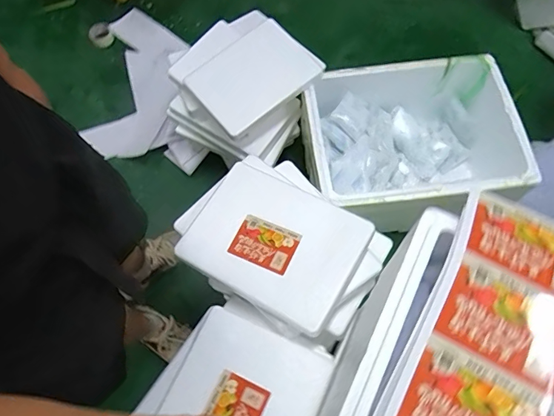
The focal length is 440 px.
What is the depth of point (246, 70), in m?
1.333
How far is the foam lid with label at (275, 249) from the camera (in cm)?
91.7
